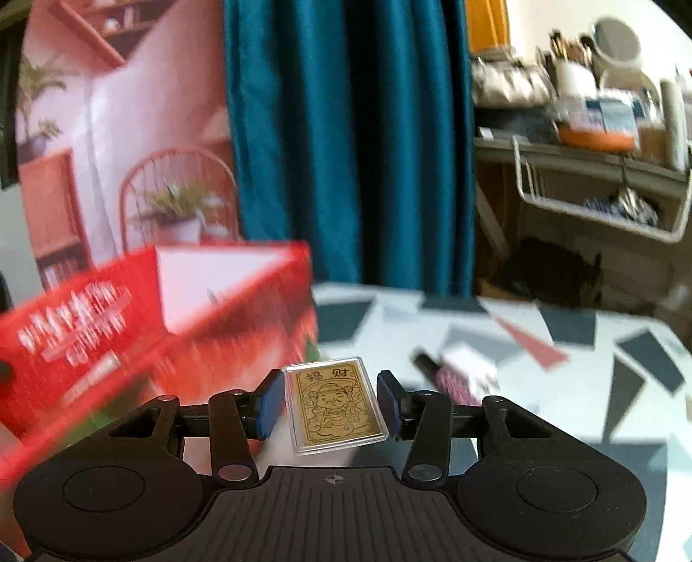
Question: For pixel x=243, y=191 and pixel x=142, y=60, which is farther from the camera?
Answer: Pixel x=142, y=60.

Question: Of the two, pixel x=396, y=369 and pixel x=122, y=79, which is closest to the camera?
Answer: Pixel x=396, y=369.

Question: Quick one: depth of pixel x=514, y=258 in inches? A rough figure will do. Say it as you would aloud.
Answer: Thirty-four inches.

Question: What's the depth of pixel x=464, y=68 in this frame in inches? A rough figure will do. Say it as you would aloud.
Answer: Nineteen inches.

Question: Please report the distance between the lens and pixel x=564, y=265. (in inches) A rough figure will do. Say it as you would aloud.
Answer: Twenty-nine inches.

